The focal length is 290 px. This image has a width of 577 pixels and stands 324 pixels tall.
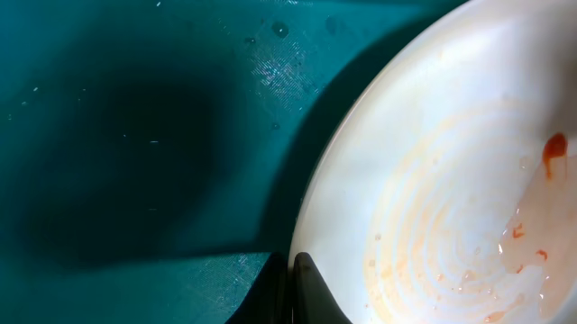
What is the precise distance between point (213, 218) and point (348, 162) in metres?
0.05

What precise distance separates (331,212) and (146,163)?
0.206 feet

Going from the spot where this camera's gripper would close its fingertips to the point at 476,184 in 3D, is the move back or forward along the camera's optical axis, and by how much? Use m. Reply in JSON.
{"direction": "forward", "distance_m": 0.024}

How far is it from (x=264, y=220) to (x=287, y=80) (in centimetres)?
4.7

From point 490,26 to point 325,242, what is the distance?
3.87 inches

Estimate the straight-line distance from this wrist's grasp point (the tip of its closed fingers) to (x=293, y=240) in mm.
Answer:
11

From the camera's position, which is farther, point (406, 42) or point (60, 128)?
point (406, 42)

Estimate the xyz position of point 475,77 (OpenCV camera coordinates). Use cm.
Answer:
(6.9, -3.2, 10.8)

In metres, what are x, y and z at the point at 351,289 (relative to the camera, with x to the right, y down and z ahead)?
(0.024, 0.050, 0.114)

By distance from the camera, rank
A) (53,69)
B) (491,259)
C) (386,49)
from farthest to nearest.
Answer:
(491,259)
(386,49)
(53,69)

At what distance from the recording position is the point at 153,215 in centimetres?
9.1

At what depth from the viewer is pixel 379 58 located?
9.8 cm

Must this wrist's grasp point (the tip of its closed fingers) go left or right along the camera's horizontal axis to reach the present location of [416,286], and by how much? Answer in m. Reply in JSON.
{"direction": "right", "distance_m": 0.054}

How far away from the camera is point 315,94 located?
0.10 metres

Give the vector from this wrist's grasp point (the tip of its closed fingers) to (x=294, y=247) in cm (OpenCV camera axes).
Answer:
(0.2, -0.3, 0.9)

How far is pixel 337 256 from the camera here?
0.11m

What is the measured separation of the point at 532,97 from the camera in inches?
4.64

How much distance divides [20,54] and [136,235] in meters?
0.06

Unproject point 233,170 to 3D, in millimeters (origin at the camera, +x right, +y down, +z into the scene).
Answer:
(-18, 3, 95)

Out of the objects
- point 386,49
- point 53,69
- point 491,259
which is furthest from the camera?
point 491,259

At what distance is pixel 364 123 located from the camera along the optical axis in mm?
101

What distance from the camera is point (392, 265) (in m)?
0.12

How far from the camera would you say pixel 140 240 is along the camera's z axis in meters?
0.09

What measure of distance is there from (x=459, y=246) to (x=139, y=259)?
0.12 meters

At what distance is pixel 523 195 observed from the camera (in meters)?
0.13

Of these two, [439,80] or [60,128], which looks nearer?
[60,128]
